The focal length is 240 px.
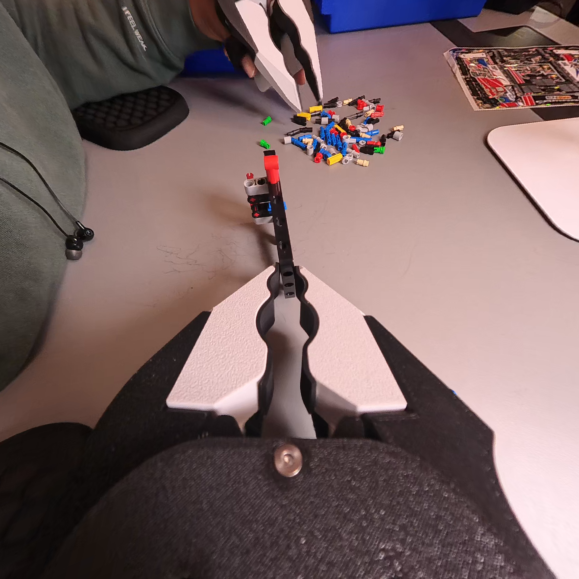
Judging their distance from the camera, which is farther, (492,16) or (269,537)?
(492,16)

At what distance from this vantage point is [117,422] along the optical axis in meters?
0.059

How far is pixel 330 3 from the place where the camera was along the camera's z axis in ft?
1.313

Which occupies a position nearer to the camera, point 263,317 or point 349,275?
point 263,317

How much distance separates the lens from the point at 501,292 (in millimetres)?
181

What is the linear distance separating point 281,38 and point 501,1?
473 millimetres

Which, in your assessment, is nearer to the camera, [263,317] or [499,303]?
[263,317]

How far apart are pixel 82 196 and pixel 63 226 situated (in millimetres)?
51

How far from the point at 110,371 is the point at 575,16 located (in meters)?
2.769

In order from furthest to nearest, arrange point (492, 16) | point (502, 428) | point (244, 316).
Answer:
point (492, 16) > point (502, 428) > point (244, 316)

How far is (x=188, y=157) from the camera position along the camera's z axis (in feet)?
0.946

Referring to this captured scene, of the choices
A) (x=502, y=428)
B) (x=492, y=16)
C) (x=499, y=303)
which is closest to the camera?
(x=502, y=428)

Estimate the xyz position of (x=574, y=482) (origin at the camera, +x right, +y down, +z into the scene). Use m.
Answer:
(0.150, 0.102, 0.128)

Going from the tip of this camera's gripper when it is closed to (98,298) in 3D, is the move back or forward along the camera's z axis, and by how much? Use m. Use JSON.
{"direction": "forward", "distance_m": 0.050}

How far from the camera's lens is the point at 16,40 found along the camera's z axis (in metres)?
0.221

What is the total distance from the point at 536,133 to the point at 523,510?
1.136 feet

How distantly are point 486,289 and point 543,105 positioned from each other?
290 millimetres

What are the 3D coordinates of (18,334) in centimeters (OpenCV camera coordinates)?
(-20.0, 3.3, 17.9)

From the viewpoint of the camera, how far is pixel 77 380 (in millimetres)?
171

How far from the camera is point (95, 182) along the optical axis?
0.908 ft

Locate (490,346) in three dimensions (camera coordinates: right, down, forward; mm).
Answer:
(135, 39, 163)

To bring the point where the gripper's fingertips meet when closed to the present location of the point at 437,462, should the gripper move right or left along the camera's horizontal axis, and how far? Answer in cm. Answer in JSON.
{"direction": "right", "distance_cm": 3.2}

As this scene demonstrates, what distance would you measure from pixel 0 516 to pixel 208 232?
210 millimetres

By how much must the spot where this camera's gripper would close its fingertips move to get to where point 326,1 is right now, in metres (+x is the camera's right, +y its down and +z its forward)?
(0.061, -0.458, 0.245)

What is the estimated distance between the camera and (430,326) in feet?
0.568

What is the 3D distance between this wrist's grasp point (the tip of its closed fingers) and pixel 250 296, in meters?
0.054

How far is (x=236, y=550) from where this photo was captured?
39mm
